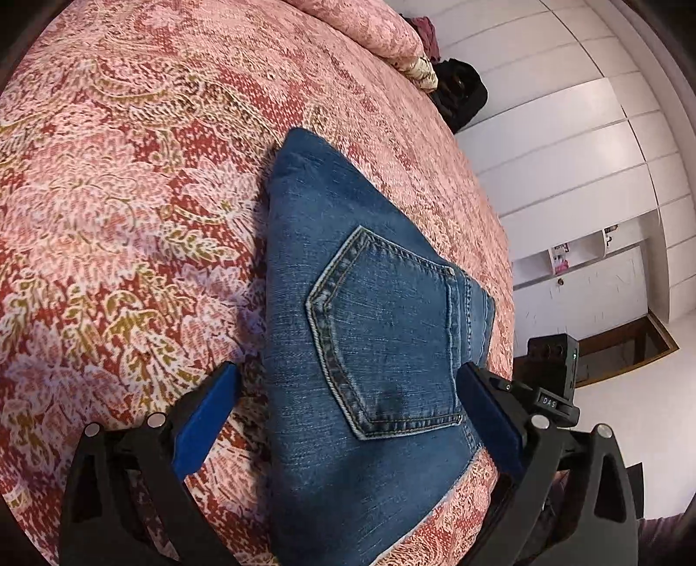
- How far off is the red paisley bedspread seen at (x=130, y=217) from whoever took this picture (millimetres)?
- 77 mm.
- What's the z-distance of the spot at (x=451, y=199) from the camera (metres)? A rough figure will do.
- 0.49 m.
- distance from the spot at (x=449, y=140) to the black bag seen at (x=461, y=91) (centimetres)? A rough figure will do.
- 113 cm.
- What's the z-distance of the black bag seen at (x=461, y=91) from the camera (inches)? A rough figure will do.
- 58 in.
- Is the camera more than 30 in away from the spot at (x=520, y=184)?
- Yes.
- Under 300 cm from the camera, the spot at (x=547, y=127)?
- Yes.
